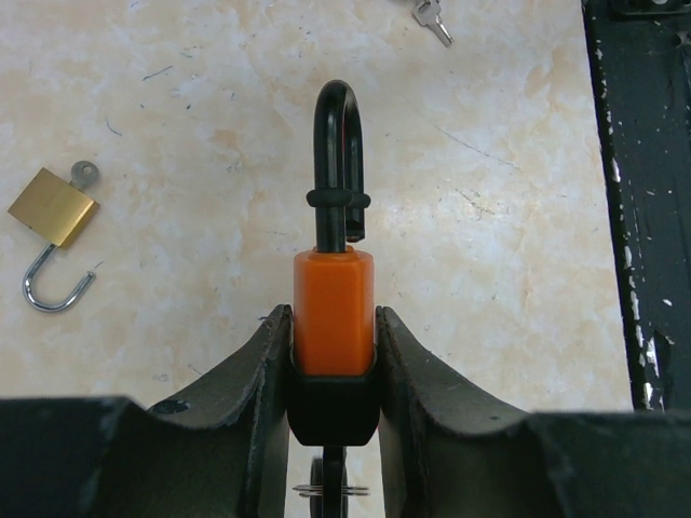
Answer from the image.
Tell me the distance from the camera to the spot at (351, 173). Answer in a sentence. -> Measured from the camera, the spot at (351, 173) is 11.8 centimeters away.
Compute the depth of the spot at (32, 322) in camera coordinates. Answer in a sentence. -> The spot at (32, 322) is at a depth of 31.3 centimeters.
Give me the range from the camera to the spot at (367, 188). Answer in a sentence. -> The spot at (367, 188) sits 33.5 centimeters from the camera.
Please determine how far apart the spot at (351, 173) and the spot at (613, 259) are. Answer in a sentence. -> The real-world distance between the spot at (351, 173) and the spot at (613, 259) is approximately 28.1 centimeters.
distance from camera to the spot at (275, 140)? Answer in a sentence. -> The camera sees the spot at (275, 140) at a depth of 34.3 centimeters.
